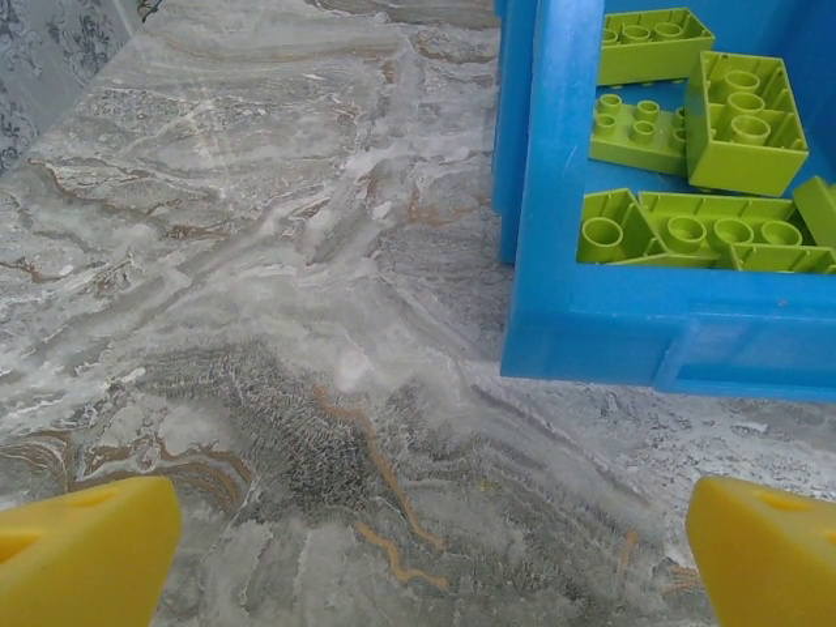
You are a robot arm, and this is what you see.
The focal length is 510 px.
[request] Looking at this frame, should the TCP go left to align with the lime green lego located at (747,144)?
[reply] no
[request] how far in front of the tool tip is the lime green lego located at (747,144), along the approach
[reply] 4.7 in
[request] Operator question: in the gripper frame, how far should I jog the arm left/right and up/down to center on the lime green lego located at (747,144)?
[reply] 4.4 in to the right, 1.9 in up
